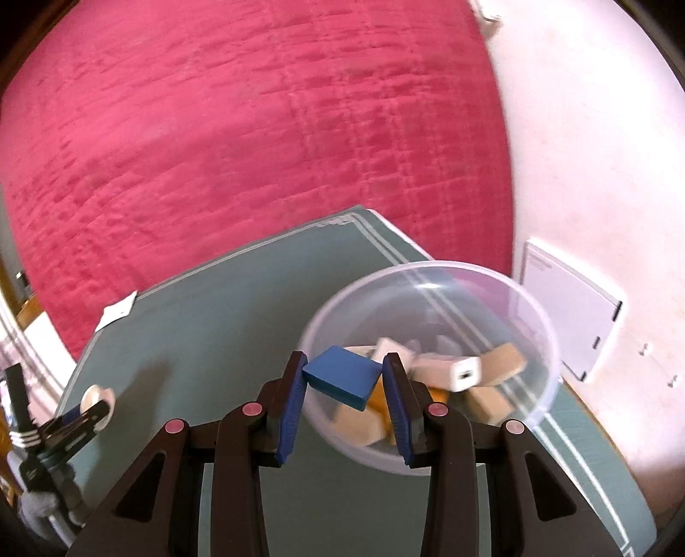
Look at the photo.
In this image, the depth of the spot at pixel (293, 206) is roughly 0.582 meters.
In this image, the depth of the table at (223, 309) is roughly 0.386 meters.
In this image, the depth of the blue block at (343, 376) is roughly 0.110 meters.
In this image, the depth of the spot at pixel (187, 429) is roughly 0.061 meters.
In this image, the depth of the spot at pixel (205, 337) is roughly 0.337 meters.
In this image, the depth of the spot at pixel (230, 125) is roughly 0.454 meters.
In this image, the depth of the spot at pixel (277, 136) is roughly 0.493 meters.
